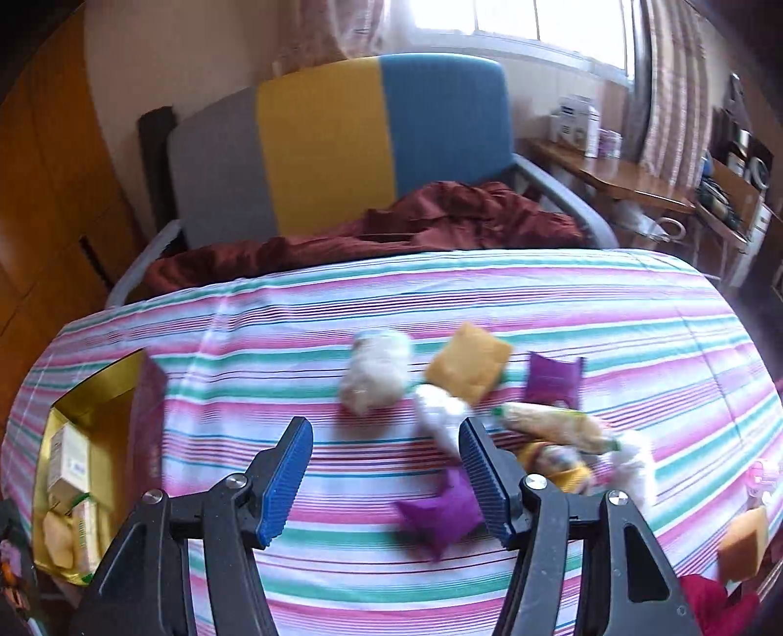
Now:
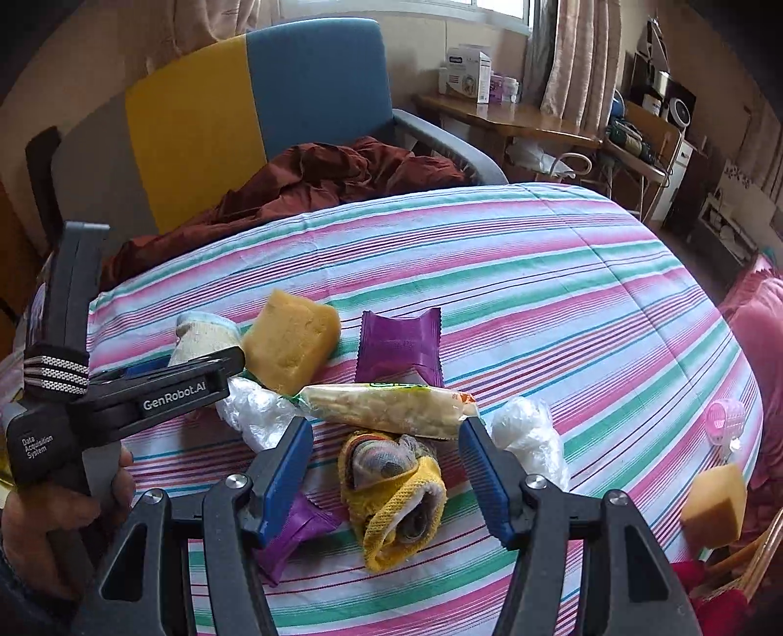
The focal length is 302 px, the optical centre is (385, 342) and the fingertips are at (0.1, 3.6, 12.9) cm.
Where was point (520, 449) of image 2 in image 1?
[629, 466]
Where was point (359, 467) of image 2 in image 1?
[543, 463]
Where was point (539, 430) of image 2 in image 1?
[642, 455]
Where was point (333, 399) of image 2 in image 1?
[526, 414]
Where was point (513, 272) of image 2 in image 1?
[626, 334]
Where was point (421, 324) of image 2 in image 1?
[573, 368]
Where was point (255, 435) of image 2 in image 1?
[452, 434]
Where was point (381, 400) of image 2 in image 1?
[556, 419]
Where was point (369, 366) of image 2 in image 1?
[532, 394]
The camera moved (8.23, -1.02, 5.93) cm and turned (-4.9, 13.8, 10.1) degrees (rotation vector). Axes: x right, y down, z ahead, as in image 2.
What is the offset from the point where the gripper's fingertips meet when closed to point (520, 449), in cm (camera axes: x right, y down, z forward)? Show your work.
Match in image 1: (629, 466)
Lens distortion: too large to triangulate
Depth ≈ 14.7 cm
Right of the camera ≈ 7.5 cm
Down from the camera ≈ 5.9 cm
Offset = (right, down, depth) - fingertips = (7.5, 5.9, 14.7) - (0.1, 3.6, 12.9) = (7.4, 2.3, 1.8) cm
Would the fingertips close on that exact spot? no
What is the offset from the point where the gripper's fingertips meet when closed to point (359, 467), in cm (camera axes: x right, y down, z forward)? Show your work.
Match in image 1: (543, 463)
Lens distortion: too large to triangulate
Depth ≈ 12.9 cm
Right of the camera ≈ -1.1 cm
Down from the camera ≈ 5.7 cm
Offset = (right, down, depth) - fingertips = (-1.1, 5.7, 12.9) - (0.1, 3.6, 12.9) = (-1.2, 2.1, 0.0) cm
Would the fingertips close on that exact spot? no
